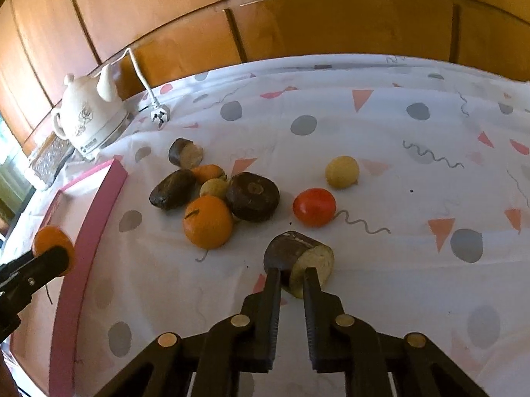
The span of the pale yellow fruit at 342,171 from edge to edge is 2.8 centimetres.
The estimated width of the small red tomato is 3.1 centimetres.
